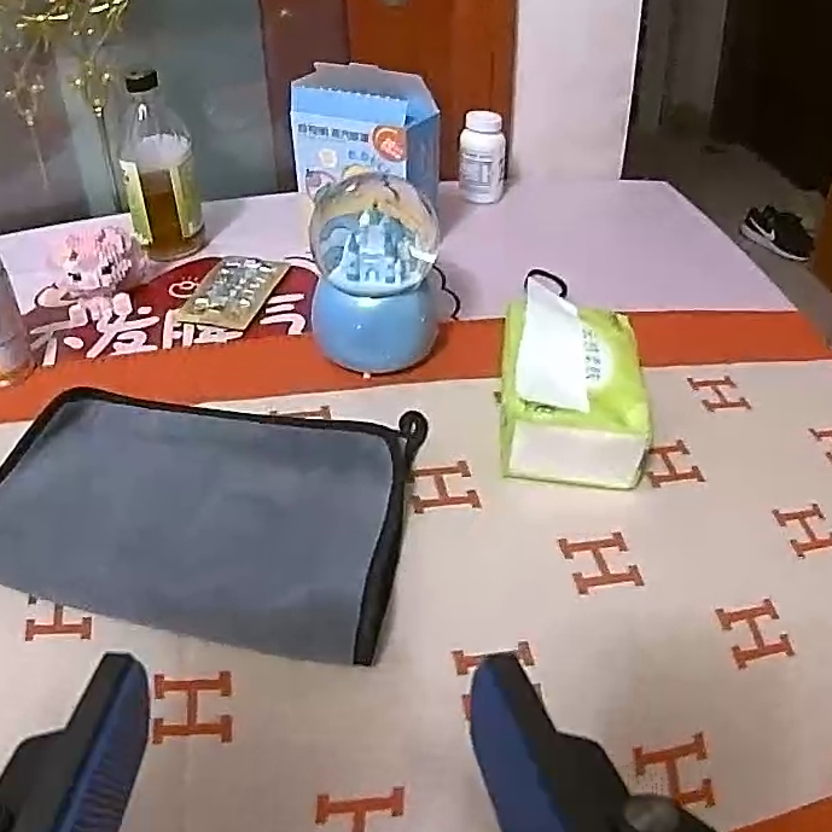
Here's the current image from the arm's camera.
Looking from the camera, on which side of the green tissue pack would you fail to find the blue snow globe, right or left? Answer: right
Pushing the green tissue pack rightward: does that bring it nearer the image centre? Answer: no
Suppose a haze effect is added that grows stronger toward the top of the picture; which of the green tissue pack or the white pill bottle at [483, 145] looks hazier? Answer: the white pill bottle
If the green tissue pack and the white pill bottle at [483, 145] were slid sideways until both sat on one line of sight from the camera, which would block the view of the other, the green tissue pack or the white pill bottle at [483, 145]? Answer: the green tissue pack
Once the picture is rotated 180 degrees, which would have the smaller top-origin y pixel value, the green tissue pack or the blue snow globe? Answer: the green tissue pack
